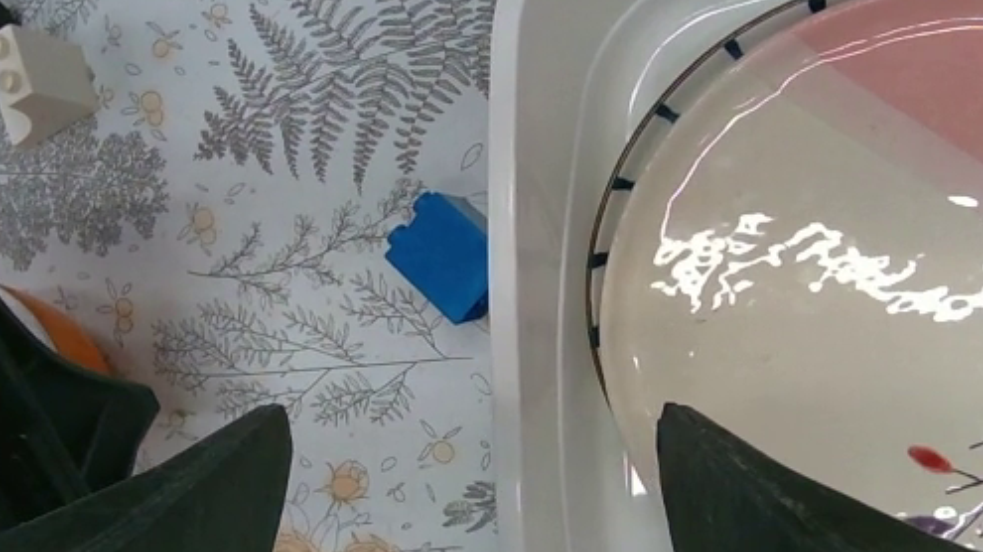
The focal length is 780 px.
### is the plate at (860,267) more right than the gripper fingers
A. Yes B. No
A.

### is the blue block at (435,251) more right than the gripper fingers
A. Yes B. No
B.

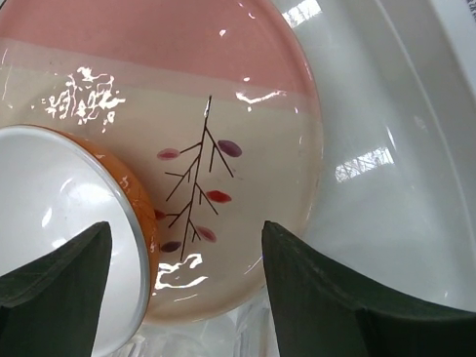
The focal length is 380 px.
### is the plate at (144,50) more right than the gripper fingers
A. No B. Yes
A.

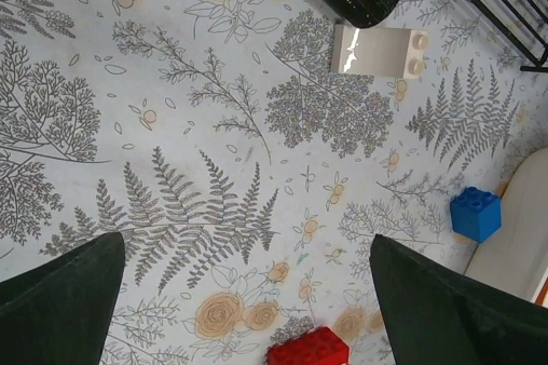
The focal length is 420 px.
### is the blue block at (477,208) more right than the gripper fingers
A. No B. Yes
B.

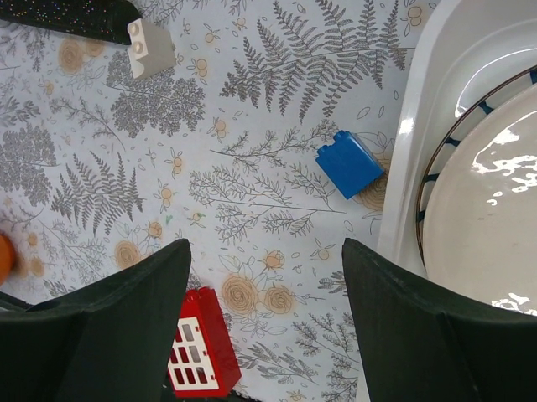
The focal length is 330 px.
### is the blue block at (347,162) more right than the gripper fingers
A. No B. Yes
B.

